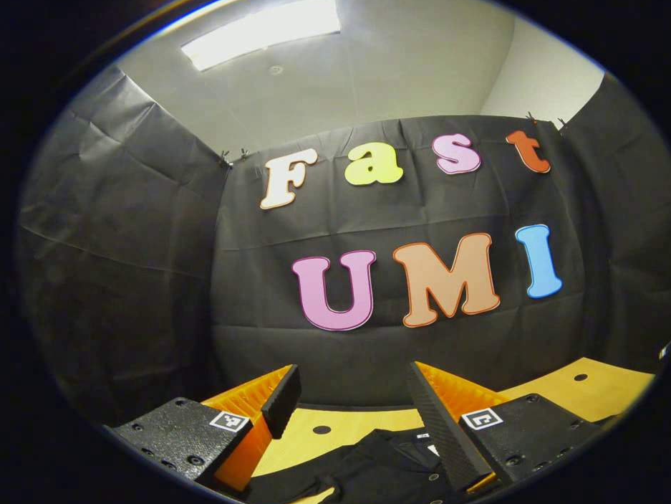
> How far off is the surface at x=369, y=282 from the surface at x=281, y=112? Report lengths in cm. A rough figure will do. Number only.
216
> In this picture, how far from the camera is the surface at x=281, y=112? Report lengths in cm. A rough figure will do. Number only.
184
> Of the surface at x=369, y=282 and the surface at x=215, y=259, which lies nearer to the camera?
surface at x=369, y=282
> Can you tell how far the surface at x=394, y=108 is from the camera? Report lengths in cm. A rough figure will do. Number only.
180
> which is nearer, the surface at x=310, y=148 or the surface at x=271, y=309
surface at x=271, y=309
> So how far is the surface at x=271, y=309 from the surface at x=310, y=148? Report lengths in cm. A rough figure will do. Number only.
81
